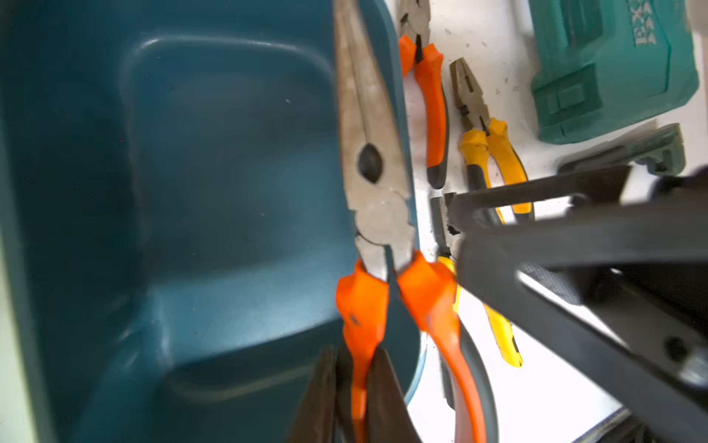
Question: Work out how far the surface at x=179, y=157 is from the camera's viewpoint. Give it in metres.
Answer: 0.155 metres

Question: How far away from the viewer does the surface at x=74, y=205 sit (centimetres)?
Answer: 11.8 centimetres

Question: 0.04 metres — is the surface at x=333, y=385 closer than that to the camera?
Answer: no

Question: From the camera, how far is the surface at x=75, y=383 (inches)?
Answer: 4.5 inches

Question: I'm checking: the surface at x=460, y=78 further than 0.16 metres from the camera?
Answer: yes

